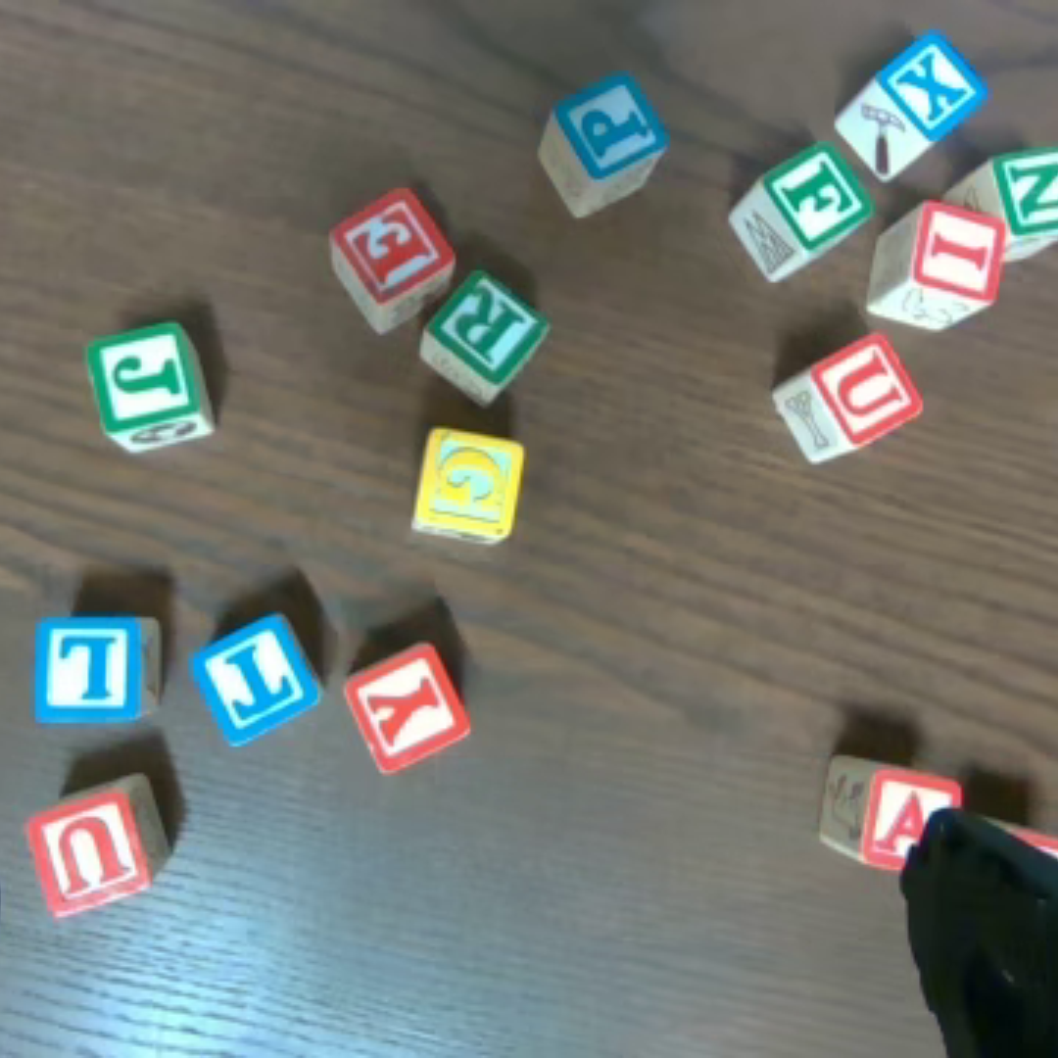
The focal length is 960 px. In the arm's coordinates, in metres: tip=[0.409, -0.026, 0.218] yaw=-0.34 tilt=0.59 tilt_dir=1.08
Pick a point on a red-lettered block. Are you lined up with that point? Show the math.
Red-lettered block: at (407, 703)
Where the gripper would land: (372, 721)
Offset right in the image ≈ 0.011 m
Offset up in the image ≈ 0.005 m
Image right, in the arm's axes = (cos(yaw), sin(yaw)) = (cos(-0.34), sin(-0.34)) = (0.943, -0.333)
Image up, in the arm's axes = (-sin(yaw), cos(yaw)) = (0.333, 0.943)
Move = offset right × image right + offset up × image up = 0.011 × (0.943, -0.333) + 0.005 × (0.333, 0.943) = (0.012, 0.001) m
Goal = tip + move = (0.409, -0.026) + (0.012, 0.001) = (0.421, -0.025) m
Distance to move = √(0.012² + 0.001²) = 0.012 m
Lined up (within 0.02 m)? 0.012 < 0.02, so yes
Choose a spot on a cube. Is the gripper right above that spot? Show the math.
Cube: at (927, 92)
Where the gripper would land: (372, 721)
Offset right in the image ≈ 0.182 m
Offset up in the image ≈ 0.209 m
Image right, in the arm's axes = (cos(yaw), sin(yaw)) = (cos(-0.34), sin(-0.34)) = (0.943, -0.333)
Image up, in the arm's axes = (-sin(yaw), cos(yaw)) = (0.333, 0.943)
Move = offset right × image right + offset up × image up = 0.182 × (0.943, -0.333) + 0.209 × (0.333, 0.943) = (0.241, 0.136) m
Goal = tip + move = (0.409, -0.026) + (0.241, 0.136) = (0.650, 0.110) m
Distance to move = √(0.241² + 0.136²) = 0.277 m
Lined up (within 0.02 m)? 0.277 ≥ 0.02, so no
